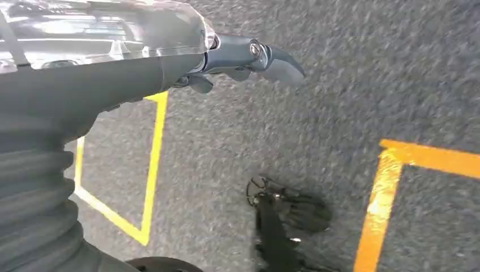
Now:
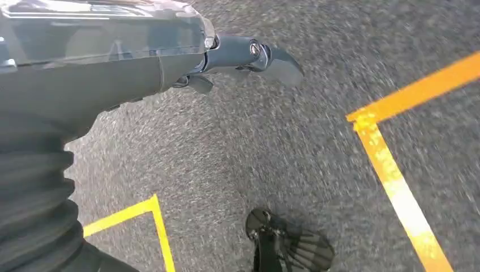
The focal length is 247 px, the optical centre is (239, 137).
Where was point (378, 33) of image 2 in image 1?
out of view
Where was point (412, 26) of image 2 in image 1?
out of view
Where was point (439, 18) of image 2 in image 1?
out of view
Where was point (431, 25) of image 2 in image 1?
out of view
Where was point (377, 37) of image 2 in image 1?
out of view
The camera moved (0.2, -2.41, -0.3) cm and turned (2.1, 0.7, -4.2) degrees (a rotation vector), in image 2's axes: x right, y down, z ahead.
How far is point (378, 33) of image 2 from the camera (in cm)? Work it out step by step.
In image 1: out of view, so can't triangulate
Estimated depth ≈ 23.8 cm
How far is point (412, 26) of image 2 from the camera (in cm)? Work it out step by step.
In image 1: out of view, so can't triangulate
Estimated depth ≈ 22.3 cm
